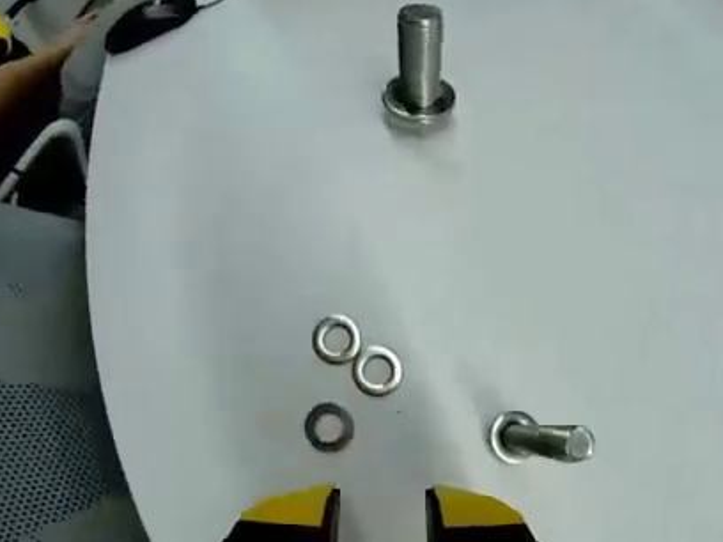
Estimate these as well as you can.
Work out how far the small steel washer seen at (378, 388) is from the camera's viewpoint. Answer in m.
0.142 m

will need to grip the small steel washer seen at (378, 388), how wide is it
Answer in m.
0.018 m

